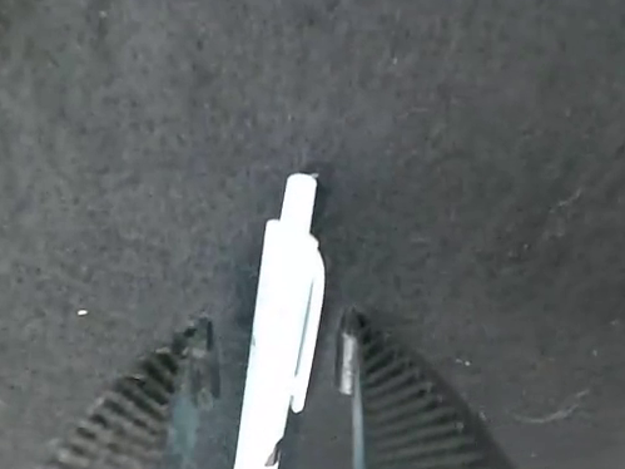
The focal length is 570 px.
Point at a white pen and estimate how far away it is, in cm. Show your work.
Location: (281, 330)
Endpoints: (247, 368), (308, 376)
Span in pixels = √((308 - 247)² + (376 - 368)²) = 62 px
True span ≈ 1.5 cm
Distance = focal length · true span / span in pixels = 570 · 1.5 / 62 = 13.8 cm
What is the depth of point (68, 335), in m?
0.136
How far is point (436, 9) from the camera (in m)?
0.100
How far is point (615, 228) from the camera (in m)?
0.119
